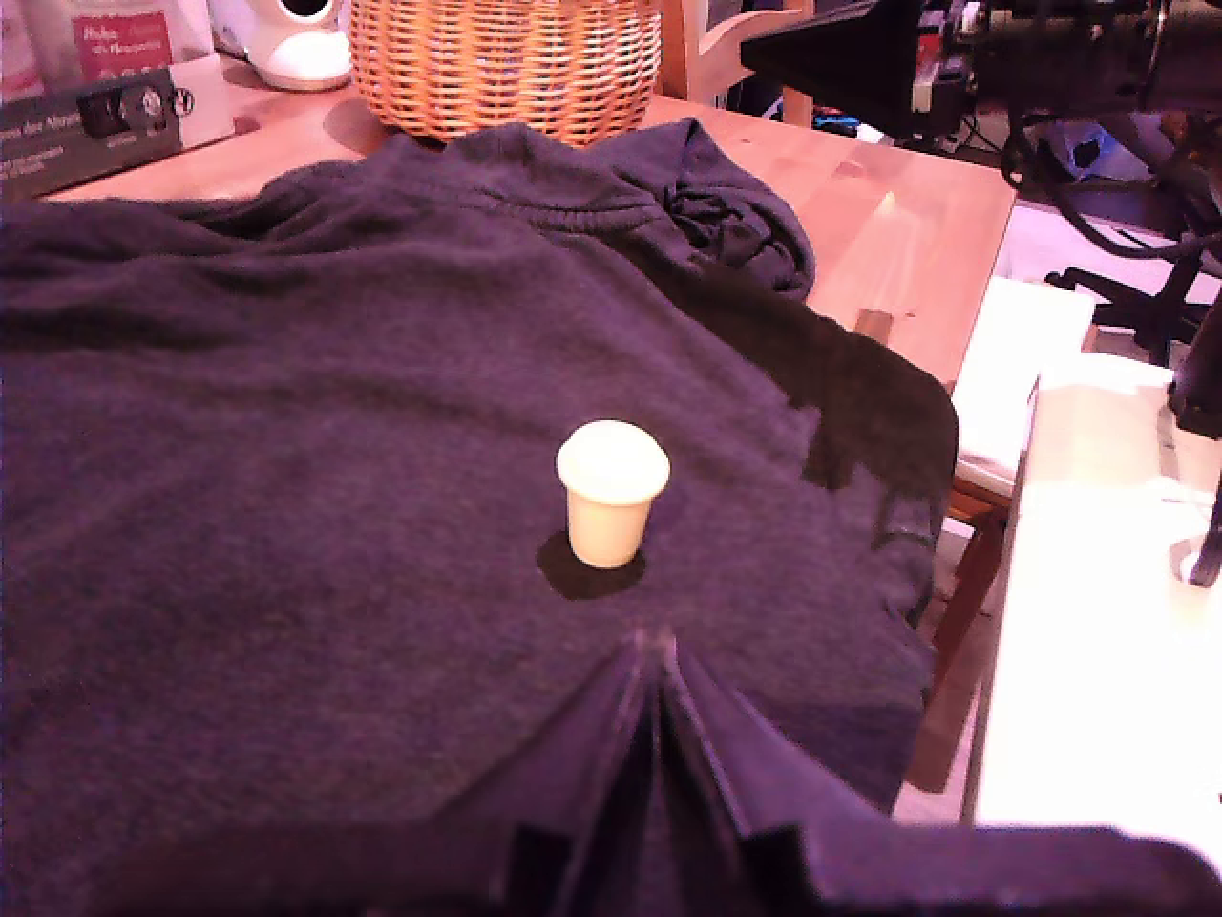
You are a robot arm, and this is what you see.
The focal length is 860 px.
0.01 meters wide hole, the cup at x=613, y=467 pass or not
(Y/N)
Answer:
N
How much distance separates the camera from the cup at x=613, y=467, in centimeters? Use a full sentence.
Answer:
The distance between the lens and the cup at x=613, y=467 is 27.9 centimeters.
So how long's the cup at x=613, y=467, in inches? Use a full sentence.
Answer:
Based on the photo, the length of the cup at x=613, y=467 is estimated at 1.9 inches.
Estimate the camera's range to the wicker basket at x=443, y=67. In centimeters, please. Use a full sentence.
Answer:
The wicker basket at x=443, y=67 has a depth from the camera of 56.4 centimeters.
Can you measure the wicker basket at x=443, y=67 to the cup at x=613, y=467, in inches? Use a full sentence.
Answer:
In the real scene, the wicker basket at x=443, y=67 and the cup at x=613, y=467 are separated by 15.8 inches, point to point.
